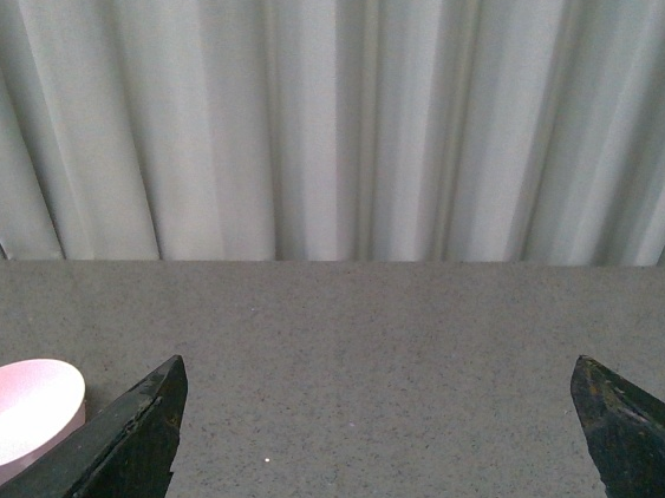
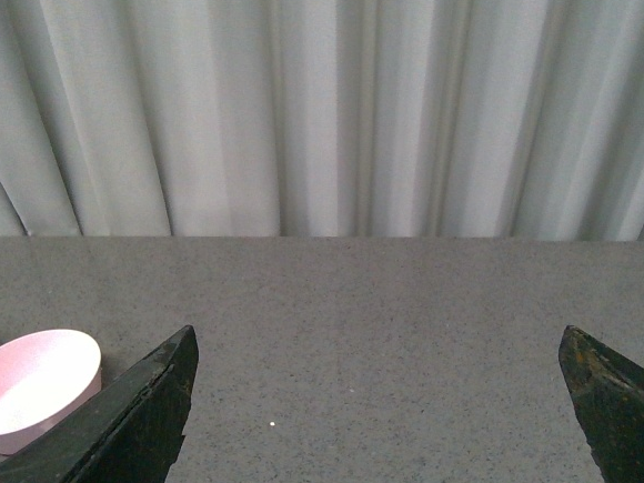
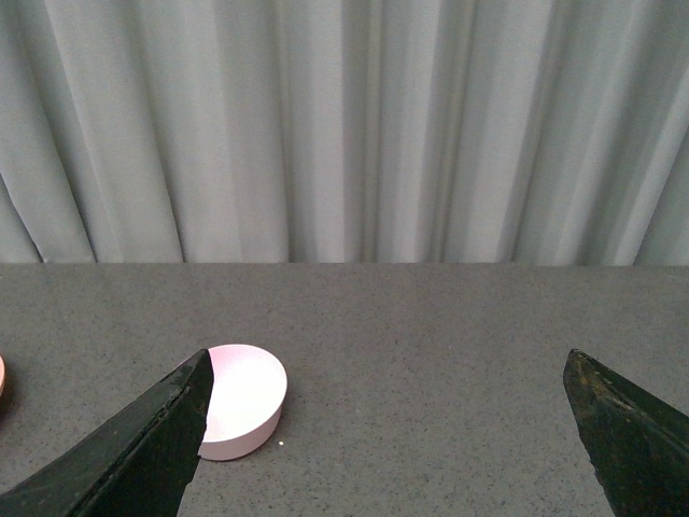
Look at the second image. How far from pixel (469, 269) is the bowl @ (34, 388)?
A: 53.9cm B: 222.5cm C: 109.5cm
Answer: A
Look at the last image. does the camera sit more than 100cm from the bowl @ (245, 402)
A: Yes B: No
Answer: B
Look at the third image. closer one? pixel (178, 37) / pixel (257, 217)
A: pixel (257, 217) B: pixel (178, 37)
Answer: B
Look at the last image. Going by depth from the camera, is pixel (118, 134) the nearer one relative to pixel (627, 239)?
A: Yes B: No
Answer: A
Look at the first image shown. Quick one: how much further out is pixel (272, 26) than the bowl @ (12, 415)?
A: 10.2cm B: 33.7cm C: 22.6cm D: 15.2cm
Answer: D
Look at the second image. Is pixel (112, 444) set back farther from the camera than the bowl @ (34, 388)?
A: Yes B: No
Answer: B
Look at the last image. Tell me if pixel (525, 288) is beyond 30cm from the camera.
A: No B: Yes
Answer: B
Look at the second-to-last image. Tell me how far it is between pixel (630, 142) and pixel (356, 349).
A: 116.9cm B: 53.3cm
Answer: B
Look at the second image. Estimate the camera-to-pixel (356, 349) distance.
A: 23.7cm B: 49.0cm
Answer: B
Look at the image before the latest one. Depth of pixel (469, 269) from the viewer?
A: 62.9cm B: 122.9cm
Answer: A
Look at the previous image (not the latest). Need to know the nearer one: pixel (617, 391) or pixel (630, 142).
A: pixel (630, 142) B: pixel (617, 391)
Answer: B
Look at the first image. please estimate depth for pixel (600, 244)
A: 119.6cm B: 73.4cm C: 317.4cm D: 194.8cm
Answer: B
